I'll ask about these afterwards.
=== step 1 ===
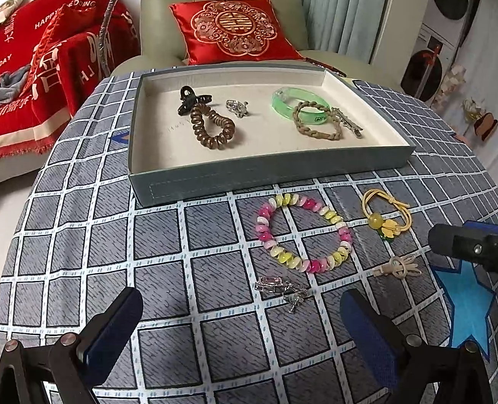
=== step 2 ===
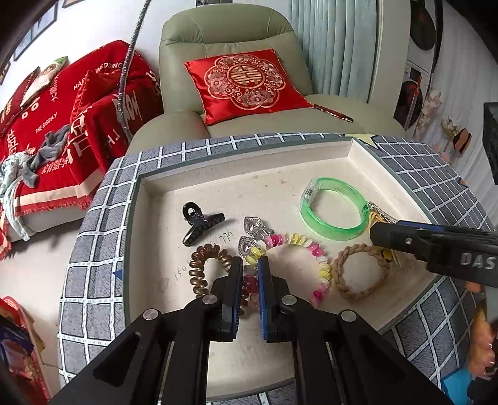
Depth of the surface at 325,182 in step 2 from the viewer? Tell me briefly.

I'd estimate 20.0 cm.

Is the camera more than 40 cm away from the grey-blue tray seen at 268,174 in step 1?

no

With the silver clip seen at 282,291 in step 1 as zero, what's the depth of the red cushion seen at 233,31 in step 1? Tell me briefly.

Estimated 52.9 cm.

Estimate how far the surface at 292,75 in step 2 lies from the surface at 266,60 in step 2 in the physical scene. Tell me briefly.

Roughly 20.3 cm in a straight line.

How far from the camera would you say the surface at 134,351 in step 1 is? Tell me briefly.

Approximately 10.5 cm.

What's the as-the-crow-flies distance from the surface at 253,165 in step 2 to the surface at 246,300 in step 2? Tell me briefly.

I'd say 15.5 cm.

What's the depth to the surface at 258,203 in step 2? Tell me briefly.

I'd estimate 19.7 cm.

